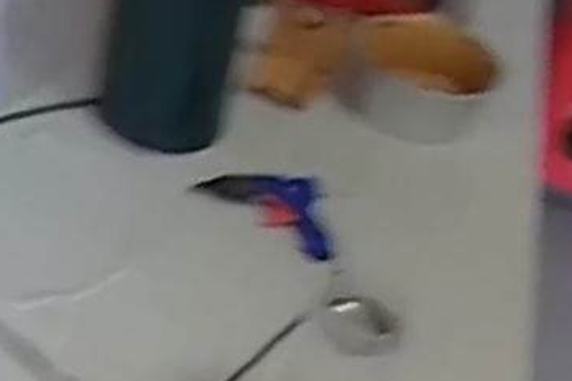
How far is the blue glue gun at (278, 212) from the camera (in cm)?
106.8
